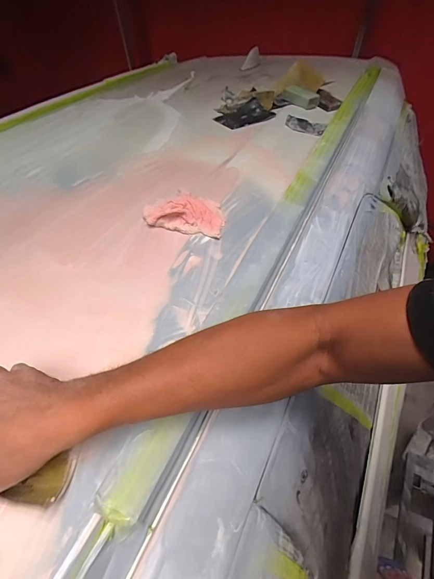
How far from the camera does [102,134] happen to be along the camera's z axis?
0.896m

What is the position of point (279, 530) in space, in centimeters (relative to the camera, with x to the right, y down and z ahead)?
(6.2, 24.0, 32.0)

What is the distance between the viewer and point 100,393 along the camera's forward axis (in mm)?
255

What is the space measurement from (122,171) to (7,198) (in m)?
0.240

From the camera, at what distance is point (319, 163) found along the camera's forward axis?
660mm

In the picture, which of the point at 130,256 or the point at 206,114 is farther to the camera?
the point at 206,114

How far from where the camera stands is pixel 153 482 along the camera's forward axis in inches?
11.20

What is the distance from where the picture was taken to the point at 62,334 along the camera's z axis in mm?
419

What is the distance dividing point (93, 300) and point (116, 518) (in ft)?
0.891

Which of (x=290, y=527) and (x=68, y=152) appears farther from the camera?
(x=68, y=152)

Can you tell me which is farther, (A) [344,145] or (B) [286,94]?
(B) [286,94]

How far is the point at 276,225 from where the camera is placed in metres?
0.515

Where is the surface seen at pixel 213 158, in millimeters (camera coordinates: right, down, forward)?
(-9, -296, 726)

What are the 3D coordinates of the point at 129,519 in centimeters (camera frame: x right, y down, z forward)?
(-7.2, 18.9, 26.4)

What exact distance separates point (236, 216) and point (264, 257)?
0.454 feet

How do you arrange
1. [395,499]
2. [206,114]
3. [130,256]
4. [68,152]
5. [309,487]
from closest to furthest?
1. [309,487]
2. [130,256]
3. [68,152]
4. [206,114]
5. [395,499]

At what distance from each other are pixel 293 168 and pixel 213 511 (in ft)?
2.159

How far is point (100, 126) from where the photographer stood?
37.25 inches

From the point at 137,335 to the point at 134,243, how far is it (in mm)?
186

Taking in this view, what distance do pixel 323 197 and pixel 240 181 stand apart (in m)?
0.163

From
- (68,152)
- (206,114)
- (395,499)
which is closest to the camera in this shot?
(68,152)

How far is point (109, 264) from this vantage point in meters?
0.500

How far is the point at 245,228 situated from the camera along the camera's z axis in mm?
553
